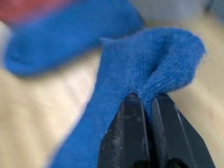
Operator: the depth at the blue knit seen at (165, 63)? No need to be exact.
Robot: That's 10 centimetres.
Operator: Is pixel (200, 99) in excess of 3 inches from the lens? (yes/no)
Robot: yes
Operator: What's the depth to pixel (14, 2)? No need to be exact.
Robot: Estimated at 26 centimetres.
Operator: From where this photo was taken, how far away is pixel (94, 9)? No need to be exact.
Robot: 24 centimetres from the camera.
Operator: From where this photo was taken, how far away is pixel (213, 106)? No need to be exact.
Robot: Maybe 17 centimetres.
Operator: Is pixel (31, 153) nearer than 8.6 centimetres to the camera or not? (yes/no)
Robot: no
